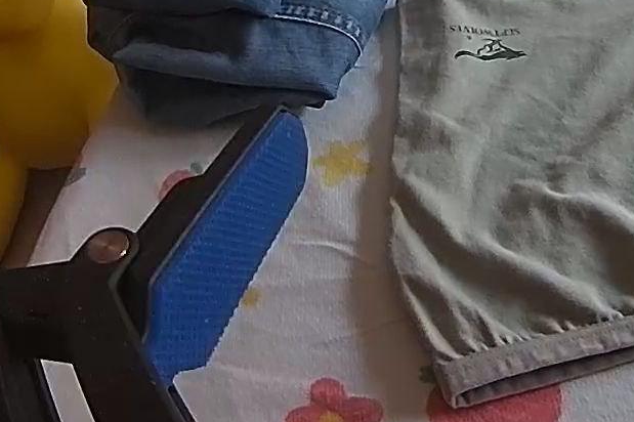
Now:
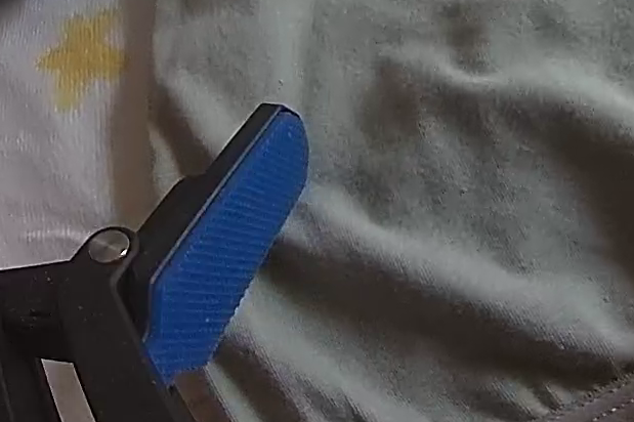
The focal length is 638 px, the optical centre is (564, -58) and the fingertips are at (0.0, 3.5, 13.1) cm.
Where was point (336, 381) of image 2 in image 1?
[474, 306]
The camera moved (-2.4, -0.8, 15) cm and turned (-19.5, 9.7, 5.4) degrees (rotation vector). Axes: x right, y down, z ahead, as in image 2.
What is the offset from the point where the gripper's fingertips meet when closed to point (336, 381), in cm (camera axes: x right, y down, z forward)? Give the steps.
Match in image 1: (474, 306)
Lens distortion: large, but it has little effect on this depth
Corrected for the turn = (474, 306) rotated by (19.5, -9.7, -5.4) degrees = (400, 74)
Shift in y = 74 − 381 = -307 px
Pixels from centre = 74 − (-58) = 132 px
Depth = (focal length × move down − pixels from centre × move ahead) / shift = (638 × (-0.8) − 132 × 15) / (-307) = (-510.4 − 1980) / (-307) = -2490.4 / (-307) = 8.1 cm
Right of the camera ≈ -3.7 cm
Down from the camera ≈ 7.2 cm
From the fingertips = (right, down, depth) − fingertips = (-3.7, 7.2, 8.1) − (0.0, 3.5, 13.1) = (-3.7, 3.7, -5.0) cm
Would closing now pinch that exact spot? no
